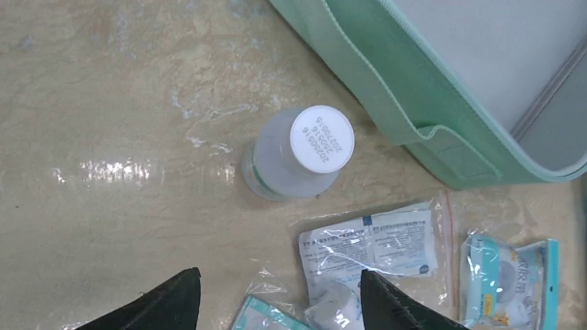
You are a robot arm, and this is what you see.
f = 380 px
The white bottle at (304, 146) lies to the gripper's right.
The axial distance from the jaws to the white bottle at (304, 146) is 0.043 m.
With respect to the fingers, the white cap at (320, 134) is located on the right.
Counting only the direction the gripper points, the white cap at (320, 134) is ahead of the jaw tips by 0.048 m.
